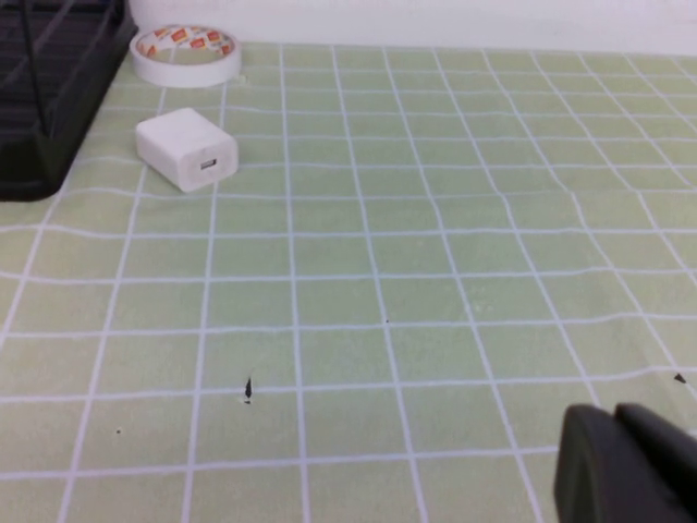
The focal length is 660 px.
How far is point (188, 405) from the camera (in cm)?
30.4
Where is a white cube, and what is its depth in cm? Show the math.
Pixel: (180, 144)
Edge pixels: (149, 119), (224, 177)
Apparent size = √((224 - 149)² + (177 - 119)²) = 95 px
True size ≈ 6.1 cm
Depth = focal length · true size / apparent size = 660 · 6.1 / 95 = 42.4 cm
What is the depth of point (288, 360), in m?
0.33
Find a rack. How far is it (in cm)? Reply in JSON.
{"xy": [63, 48], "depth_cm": 52.1}
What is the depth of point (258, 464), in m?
0.28
